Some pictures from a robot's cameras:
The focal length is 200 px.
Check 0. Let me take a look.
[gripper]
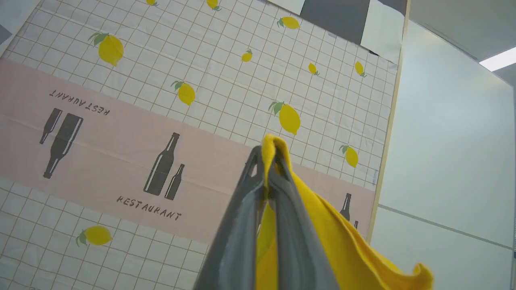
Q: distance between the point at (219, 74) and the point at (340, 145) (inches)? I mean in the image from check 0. approx. 19.2 in
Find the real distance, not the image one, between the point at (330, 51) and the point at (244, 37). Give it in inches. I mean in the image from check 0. approx. 13.4 in
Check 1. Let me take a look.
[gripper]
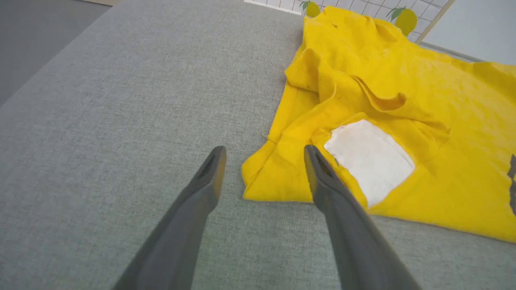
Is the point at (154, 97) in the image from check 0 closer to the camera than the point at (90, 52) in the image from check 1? no
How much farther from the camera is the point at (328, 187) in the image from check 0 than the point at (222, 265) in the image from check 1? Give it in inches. 22.2 in
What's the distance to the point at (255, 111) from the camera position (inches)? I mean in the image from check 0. approx. 25.5 in
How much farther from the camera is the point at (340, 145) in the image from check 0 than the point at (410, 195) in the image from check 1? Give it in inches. 22.6 in
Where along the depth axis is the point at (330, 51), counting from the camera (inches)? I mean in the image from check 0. approx. 30.0 in
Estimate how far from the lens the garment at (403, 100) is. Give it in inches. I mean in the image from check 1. approx. 6.4 in
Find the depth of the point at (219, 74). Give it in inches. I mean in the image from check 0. approx. 25.1 in
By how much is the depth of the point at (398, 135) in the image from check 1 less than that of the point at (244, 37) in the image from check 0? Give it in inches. 20.1 in
